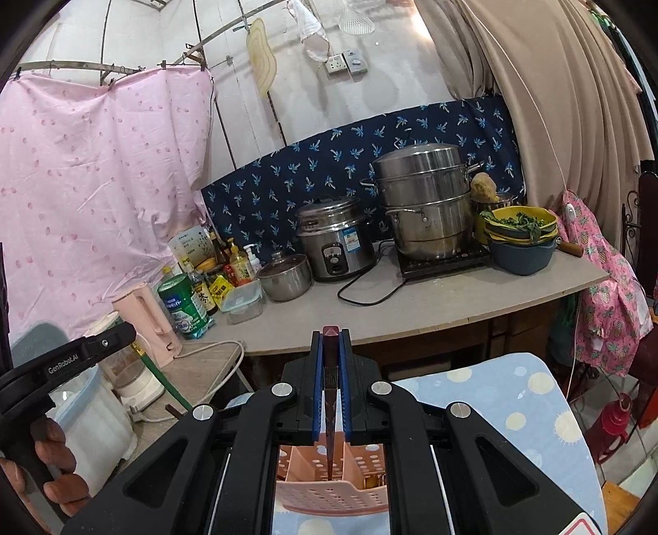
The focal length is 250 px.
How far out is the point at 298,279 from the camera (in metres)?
0.846

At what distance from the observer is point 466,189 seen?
616 millimetres

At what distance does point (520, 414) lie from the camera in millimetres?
270

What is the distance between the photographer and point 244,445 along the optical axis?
5.2 centimetres

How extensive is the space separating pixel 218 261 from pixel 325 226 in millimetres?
538

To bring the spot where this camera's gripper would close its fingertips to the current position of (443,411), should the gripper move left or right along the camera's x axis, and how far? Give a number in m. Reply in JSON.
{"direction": "right", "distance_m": 0.035}

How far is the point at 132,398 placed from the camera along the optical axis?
16.81 inches

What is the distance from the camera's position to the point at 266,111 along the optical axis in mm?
989

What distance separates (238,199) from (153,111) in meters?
0.604

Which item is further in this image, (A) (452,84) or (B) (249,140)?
(B) (249,140)

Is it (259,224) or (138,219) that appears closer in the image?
(138,219)

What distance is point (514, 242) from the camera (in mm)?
515

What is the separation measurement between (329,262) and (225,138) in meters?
0.859

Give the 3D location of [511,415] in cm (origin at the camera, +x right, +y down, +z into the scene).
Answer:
(28.1, 21.5, 27.8)

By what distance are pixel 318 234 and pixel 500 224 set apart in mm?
545

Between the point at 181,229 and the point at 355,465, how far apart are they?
1.122 m

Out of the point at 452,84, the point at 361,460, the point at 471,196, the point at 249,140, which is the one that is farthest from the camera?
the point at 249,140

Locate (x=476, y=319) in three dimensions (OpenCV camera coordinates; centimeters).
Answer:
(32.2, 9.5, 49.5)

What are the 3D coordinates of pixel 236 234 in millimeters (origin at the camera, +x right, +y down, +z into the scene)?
(-463, -204, 1180)

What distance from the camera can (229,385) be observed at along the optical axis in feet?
1.965

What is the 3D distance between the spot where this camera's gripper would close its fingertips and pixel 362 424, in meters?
0.064

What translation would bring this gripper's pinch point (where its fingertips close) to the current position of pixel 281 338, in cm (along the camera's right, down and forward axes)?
(-13.0, 12.6, 51.6)

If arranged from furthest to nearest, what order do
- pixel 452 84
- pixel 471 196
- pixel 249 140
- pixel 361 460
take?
1. pixel 249 140
2. pixel 452 84
3. pixel 471 196
4. pixel 361 460

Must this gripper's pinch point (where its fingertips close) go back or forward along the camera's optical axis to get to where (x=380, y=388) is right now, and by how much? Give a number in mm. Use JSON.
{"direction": "back", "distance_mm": 53}

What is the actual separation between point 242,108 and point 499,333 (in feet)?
4.624

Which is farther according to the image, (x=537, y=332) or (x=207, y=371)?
(x=537, y=332)

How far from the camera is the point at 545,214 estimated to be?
532mm
